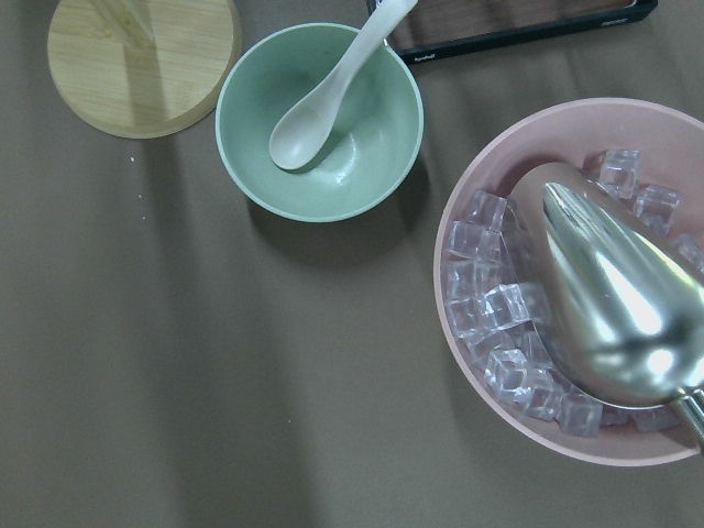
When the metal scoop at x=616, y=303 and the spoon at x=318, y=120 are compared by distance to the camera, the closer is the metal scoop.
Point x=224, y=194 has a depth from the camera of 38 centimeters.
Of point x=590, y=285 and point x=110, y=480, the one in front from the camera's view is point x=590, y=285.
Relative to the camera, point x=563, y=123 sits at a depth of 30 centimeters.
